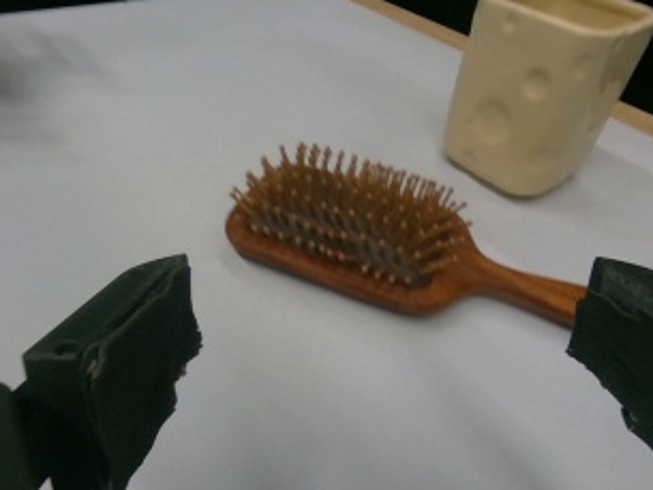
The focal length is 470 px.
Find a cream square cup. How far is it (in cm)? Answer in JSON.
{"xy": [553, 50], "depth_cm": 24.4}
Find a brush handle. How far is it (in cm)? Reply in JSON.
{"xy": [547, 296], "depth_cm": 23.0}
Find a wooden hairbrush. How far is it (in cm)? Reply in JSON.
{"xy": [358, 227], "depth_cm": 23.4}
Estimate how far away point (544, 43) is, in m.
0.246
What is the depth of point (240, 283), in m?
0.239
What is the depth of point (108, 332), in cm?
6.6
